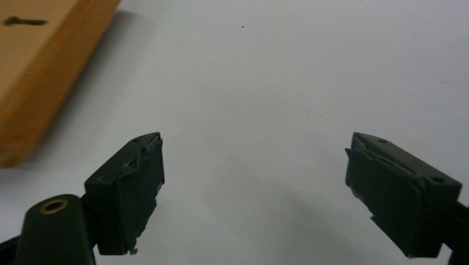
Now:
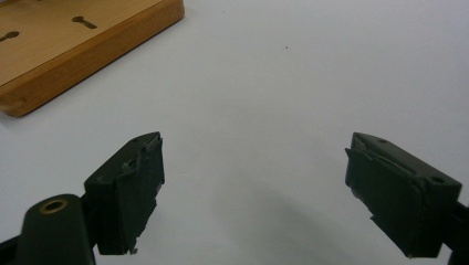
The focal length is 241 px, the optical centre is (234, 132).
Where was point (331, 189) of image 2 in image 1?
[286, 166]
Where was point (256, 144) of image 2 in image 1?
[211, 128]
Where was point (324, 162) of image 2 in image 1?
[280, 140]
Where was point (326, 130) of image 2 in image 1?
[283, 108]
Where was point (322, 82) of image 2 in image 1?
[279, 59]
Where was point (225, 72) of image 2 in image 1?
[179, 57]
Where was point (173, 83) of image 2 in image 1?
[125, 72]
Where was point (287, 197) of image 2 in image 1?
[242, 178]
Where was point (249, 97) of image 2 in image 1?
[204, 81]
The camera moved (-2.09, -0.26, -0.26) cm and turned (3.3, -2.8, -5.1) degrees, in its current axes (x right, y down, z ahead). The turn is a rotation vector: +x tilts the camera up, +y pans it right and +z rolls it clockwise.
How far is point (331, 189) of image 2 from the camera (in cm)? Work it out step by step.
Same point in image 1: (286, 166)
Lens distortion: small
Without the rotation = (286, 166) rotated by (-3.3, 2.8, 5.1) degrees = (295, 186)
Shift in x = 295 - 331 = -36 px
Pixels from centre = 295 - 234 = 61 px
Depth = (focal length * move right - pixels from centre * move ahead) / shift = (241 * (-2.09) - 61 * (-0.26)) / (-36) = (-503.69 - (-15.86)) / (-36) = -487.83 / (-36) = 13.6 cm
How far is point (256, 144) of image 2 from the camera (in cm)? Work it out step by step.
Same point in image 1: (211, 128)
Lens distortion: small
Without the rotation = (211, 128) rotated by (-3.3, 2.8, 5.1) degrees = (223, 140)
Shift in x = 223 - 256 = -33 px
Pixels from centre = 223 - 234 = -11 px
Depth = (focal length * move right - pixels from centre * move ahead) / shift = (241 * (-2.09) - (-11) * (-0.26)) / (-33) = (-503.69 - 2.86) / (-33) = -506.55 / (-33) = 15.3 cm
